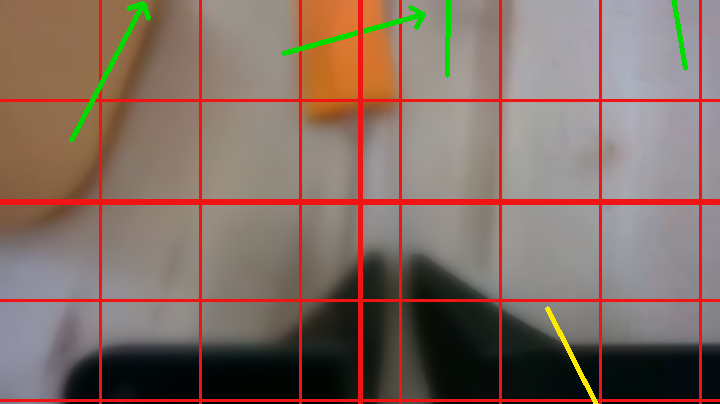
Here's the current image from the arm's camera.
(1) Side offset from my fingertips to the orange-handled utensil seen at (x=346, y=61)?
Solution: Left: 1.6 centimetres.
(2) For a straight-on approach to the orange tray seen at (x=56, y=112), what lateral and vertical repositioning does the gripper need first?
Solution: Left: 9.4 centimetres, up: 4.5 centimetres.
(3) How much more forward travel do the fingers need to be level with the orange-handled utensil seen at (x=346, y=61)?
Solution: Roughly 3.0 centimetres.
